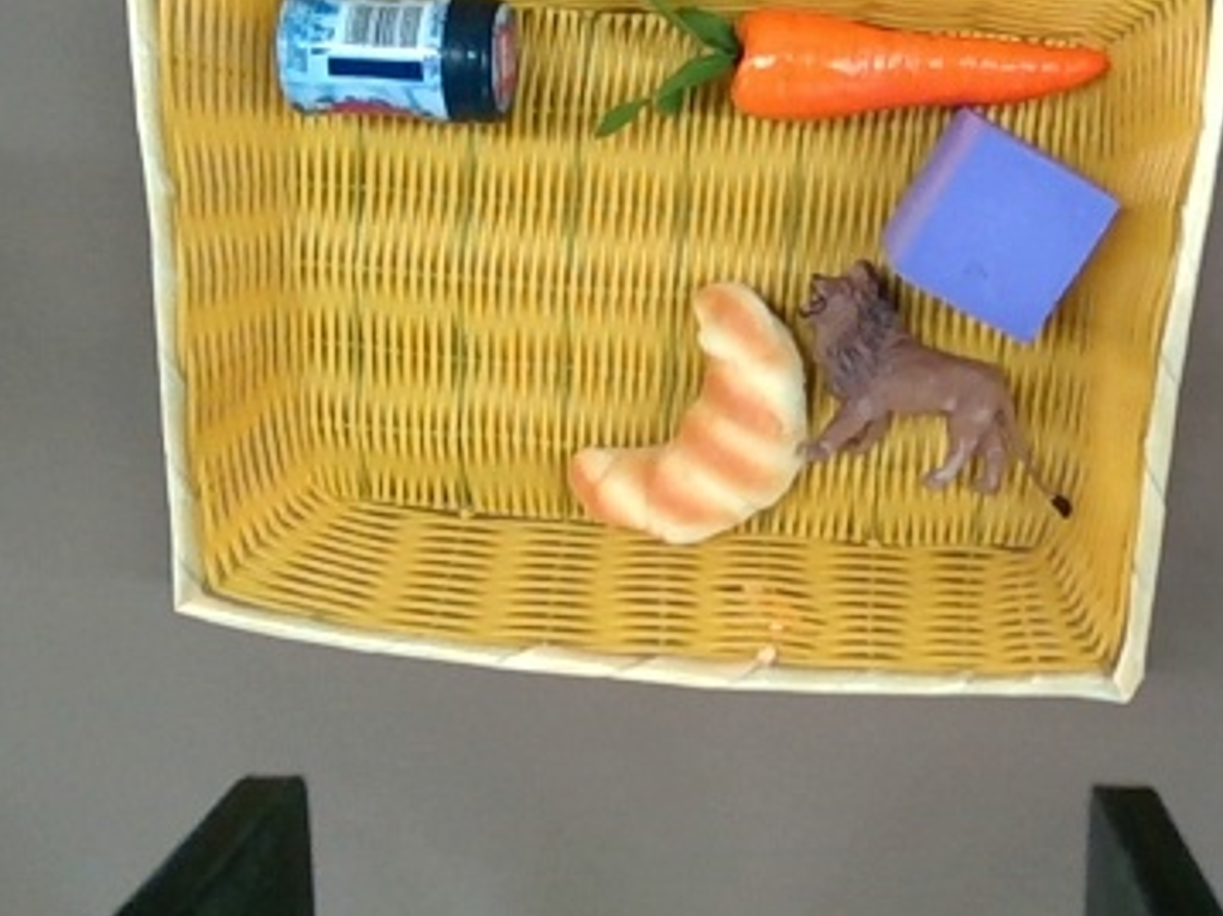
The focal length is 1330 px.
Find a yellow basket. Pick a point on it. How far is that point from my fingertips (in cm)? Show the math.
Where the fingertips would meet: at (714, 815), depth ≈ 16.4 cm
Yellow basket: at (408, 312), depth ≈ 55.2 cm
Ahead = object depth - fingertip depth = 55.2 - 16.4 = 38.8 cm
Right of the fingertips ≈ -15.3 cm
Down from the fingertips ≈ -6.8 cm
Straight-line distance = √(ahead² + right² + down²) = √(38.8² + (-15.3)² + (-6.8)²) = 42.3 cm
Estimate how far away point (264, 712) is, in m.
0.609
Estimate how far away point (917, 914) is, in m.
0.626
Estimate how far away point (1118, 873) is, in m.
0.132
